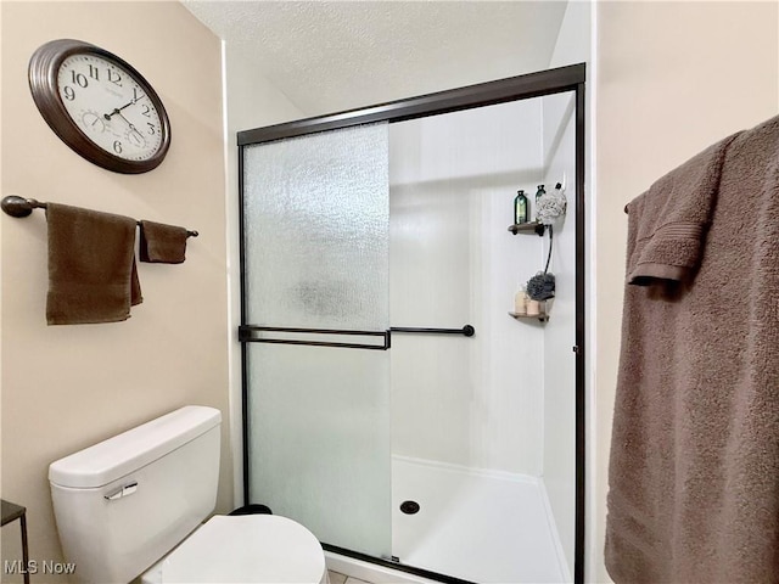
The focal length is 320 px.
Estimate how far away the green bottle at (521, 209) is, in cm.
187.9
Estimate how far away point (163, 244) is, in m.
1.142
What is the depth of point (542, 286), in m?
1.689
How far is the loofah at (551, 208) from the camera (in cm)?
146.3
